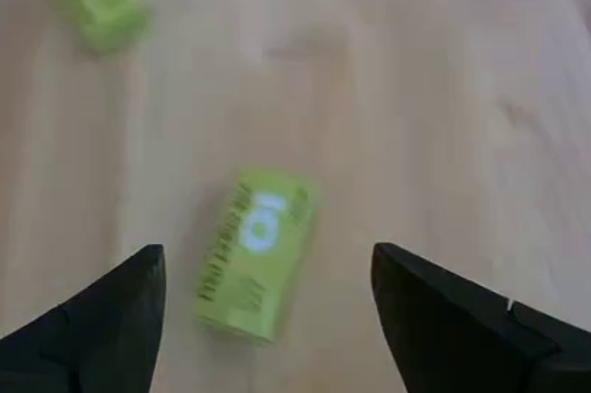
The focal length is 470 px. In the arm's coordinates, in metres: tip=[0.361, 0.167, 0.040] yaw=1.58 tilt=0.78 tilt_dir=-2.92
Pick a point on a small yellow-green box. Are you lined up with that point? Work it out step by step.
Small yellow-green box: pixel (101, 2)
Going straight down, the gripper lands at: (298, 306)
Offset right in the image ≈ -0.074 m
Offset up in the image ≈ 0.124 m
Image right, in the arm's axes = (cos(yaw), sin(yaw)) = (cos(1.58), sin(1.58)) = (-0.009, 1.000)
Image up, in the arm's axes = (-sin(yaw), cos(yaw)) = (-1.000, -0.009)
Move = offset right × image right + offset up × image up = -0.074 × (-0.009, 1.000) + 0.124 × (-1.000, -0.009) = (-0.123, -0.075) m
Goal = tip + move = (0.361, 0.167) + (-0.123, -0.075) = (0.238, 0.092) m
Length of the move = √((-0.123)² + (-0.075)²) = 0.144 m
Lined up (within 0.02 m)? 0.144 ≥ 0.02, so no
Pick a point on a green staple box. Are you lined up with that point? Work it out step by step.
Green staple box: pixel (265, 227)
Going straight down, the gripper lands at: (298, 306)
Offset right in the image ≈ -0.009 m
Offset up in the image ≈ 0.023 m
Image right, in the arm's axes = (cos(yaw), sin(yaw)) = (cos(1.58), sin(1.58)) = (-0.009, 1.000)
Image up, in the arm's axes = (-sin(yaw), cos(yaw)) = (-1.000, -0.009)
Move = offset right × image right + offset up × image up = -0.009 × (-0.009, 1.000) + 0.023 × (-1.000, -0.009) = (-0.023, -0.009) m
Goal = tip + move = (0.361, 0.167) + (-0.023, -0.009) = (0.338, 0.158) m
Length of the move = √((-0.023)² + (-0.009)²) = 0.025 m
Lined up (within 0.02 m)? 0.025 ≥ 0.02, so no
